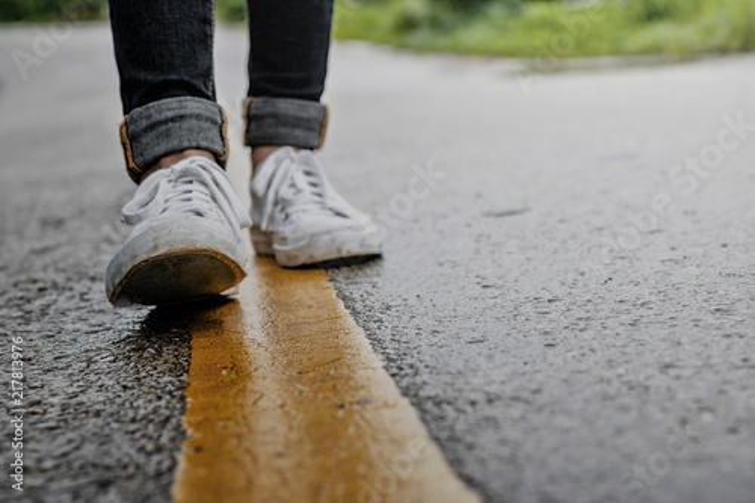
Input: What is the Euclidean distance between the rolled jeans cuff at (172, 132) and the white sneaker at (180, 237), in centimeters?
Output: 10.7 cm
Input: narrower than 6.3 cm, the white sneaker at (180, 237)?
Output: No.
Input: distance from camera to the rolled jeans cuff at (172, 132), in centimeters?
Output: Its depth is about 96.2 cm.
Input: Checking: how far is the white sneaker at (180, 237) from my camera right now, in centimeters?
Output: Somewhere near 89.3 cm.
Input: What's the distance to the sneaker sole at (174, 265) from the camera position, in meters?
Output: It's 0.906 m away.
